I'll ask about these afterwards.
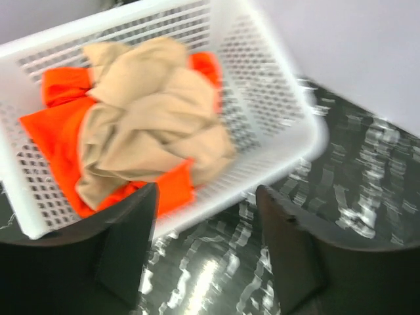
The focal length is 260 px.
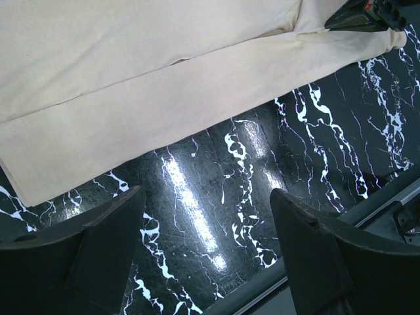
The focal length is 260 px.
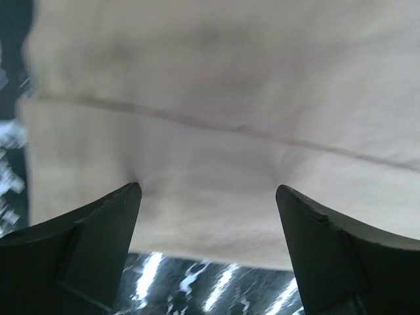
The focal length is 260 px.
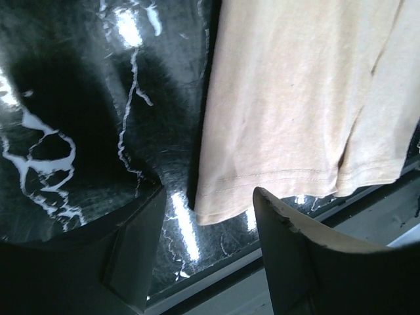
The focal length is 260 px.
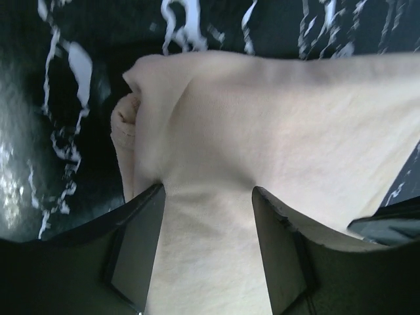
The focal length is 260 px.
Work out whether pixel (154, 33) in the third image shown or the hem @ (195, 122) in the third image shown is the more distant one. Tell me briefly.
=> My answer is the hem @ (195, 122) in the third image shown.
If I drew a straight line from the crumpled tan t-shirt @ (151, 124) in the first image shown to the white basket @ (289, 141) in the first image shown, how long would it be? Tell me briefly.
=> 0.184 metres or so.
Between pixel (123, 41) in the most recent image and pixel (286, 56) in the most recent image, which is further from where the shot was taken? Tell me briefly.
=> Pixel (286, 56) in the most recent image is further.
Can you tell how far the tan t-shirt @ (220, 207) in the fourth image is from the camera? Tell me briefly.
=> The depth is 0.168 metres.
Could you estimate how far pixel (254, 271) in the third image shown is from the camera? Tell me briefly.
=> Maybe 0.194 metres.
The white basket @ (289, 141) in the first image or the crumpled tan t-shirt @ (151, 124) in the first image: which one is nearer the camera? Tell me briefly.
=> Going with the crumpled tan t-shirt.
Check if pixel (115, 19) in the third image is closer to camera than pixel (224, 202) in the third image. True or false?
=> true
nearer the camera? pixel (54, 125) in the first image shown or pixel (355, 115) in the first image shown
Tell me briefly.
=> Pretty sure it's pixel (54, 125) in the first image shown.
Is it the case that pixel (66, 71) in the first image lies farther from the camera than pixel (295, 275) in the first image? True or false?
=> true
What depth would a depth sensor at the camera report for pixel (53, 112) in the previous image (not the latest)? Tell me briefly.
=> Roughly 0.108 metres from the viewpoint.
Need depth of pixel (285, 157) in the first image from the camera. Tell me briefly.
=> That's 0.314 metres.
